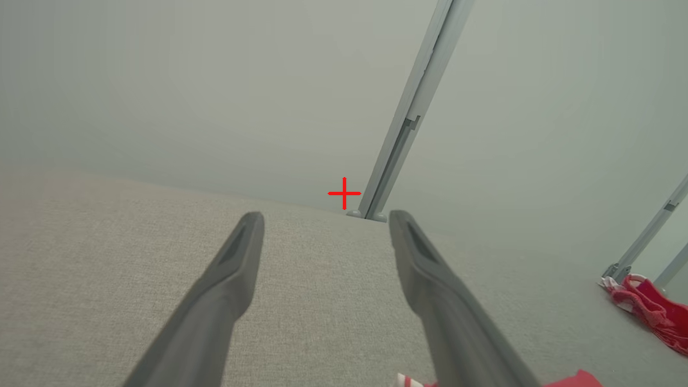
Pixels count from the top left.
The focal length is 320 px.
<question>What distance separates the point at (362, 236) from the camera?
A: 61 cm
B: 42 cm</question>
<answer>B</answer>
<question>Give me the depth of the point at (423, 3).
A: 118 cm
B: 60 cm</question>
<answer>B</answer>
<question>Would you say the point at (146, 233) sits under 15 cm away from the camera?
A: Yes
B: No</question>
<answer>B</answer>
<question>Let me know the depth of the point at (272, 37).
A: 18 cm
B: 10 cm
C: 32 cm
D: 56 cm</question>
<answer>D</answer>
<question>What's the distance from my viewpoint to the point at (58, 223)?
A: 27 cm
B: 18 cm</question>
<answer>A</answer>
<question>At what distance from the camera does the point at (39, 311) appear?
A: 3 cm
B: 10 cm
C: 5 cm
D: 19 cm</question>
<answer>D</answer>
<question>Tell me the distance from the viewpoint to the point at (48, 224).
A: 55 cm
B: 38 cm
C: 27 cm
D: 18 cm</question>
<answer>C</answer>
